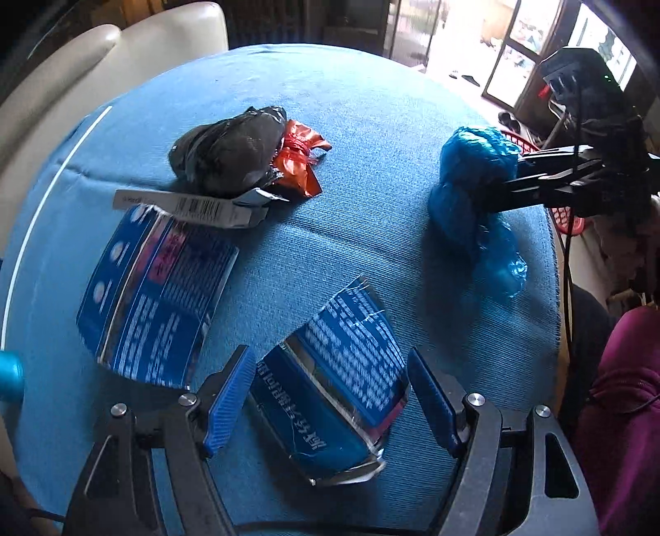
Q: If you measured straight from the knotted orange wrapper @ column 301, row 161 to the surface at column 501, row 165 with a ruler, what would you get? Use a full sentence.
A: Between the knotted orange wrapper @ column 301, row 161 and the surface at column 501, row 165, the distance is 0.134 m.
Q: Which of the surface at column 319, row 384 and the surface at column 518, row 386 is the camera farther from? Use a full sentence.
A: Between the surface at column 319, row 384 and the surface at column 518, row 386, the one lying at greater depth is the surface at column 518, row 386.
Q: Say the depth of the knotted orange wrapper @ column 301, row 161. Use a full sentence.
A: In camera coordinates, the knotted orange wrapper @ column 301, row 161 has a depth of 0.163 m.
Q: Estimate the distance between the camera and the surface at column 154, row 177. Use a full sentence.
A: The distance between the lens and the surface at column 154, row 177 is 0.180 m.
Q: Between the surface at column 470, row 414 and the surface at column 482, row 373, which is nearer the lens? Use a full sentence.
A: Of the surface at column 482, row 373 and the surface at column 470, row 414, the lower depth value goes to the surface at column 470, row 414.
